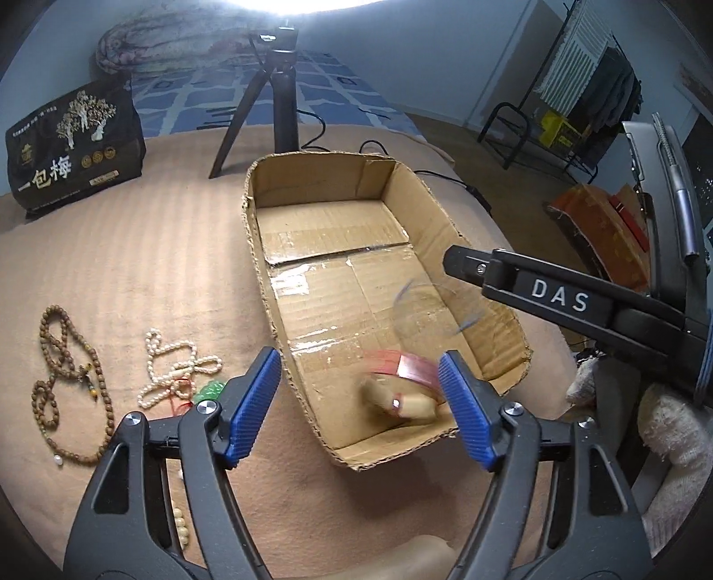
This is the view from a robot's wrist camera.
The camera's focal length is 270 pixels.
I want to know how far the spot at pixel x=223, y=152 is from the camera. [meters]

0.271 meters

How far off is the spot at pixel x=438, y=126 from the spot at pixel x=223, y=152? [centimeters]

167.9 centimeters

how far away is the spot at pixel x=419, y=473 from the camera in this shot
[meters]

0.166 meters

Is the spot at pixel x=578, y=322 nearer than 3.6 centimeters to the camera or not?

nope

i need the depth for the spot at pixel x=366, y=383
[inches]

7.3 inches

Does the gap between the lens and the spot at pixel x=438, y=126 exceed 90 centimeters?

yep

